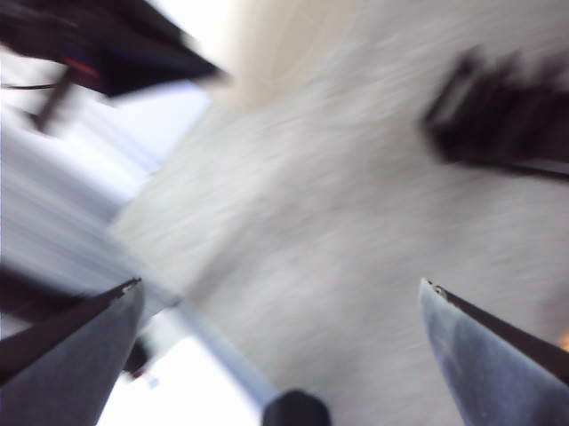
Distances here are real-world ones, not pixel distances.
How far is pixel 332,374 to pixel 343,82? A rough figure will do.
I get 50 cm.
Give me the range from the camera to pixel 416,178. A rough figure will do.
Roughly 51 cm.
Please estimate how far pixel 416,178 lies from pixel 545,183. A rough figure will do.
14 cm or so.
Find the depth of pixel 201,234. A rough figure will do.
It's about 71 cm away.
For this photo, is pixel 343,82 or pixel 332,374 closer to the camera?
Pixel 332,374 is closer.
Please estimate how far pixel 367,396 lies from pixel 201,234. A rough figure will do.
I get 41 cm.
